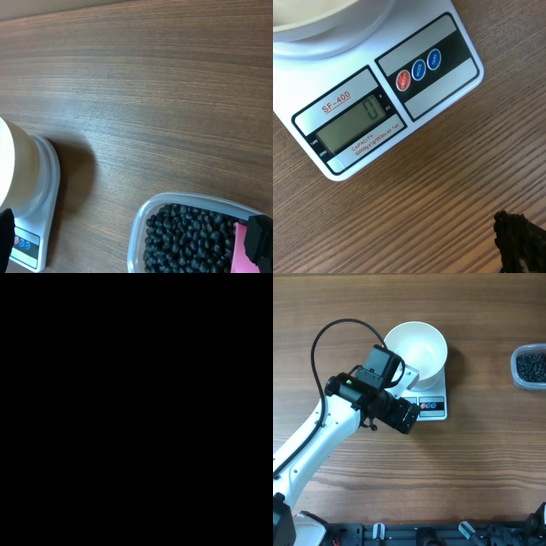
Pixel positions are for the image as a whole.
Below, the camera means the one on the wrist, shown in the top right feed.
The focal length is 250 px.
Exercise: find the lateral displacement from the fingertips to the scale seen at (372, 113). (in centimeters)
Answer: 1.2 to the left
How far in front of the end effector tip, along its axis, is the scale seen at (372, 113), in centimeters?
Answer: 10.3
